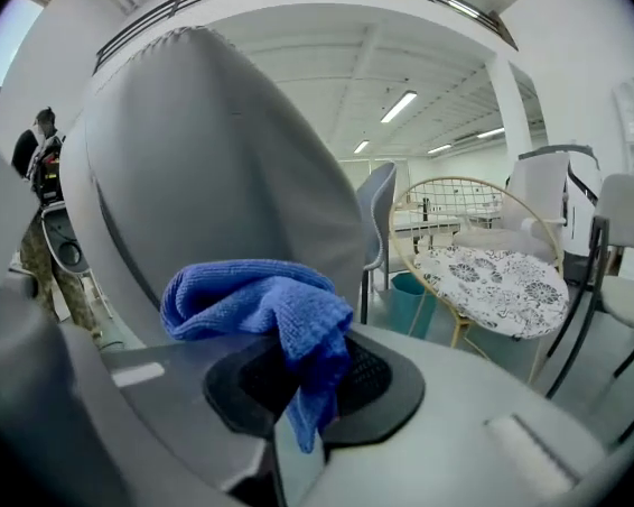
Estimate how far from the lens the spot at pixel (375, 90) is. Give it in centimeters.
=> 206.3
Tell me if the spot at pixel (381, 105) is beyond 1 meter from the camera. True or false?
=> True
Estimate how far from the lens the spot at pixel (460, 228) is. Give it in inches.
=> 42.9
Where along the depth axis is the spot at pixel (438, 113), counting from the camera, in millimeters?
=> 2589
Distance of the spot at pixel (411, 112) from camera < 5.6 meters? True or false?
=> True
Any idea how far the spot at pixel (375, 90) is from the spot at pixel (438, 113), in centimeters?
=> 187.4
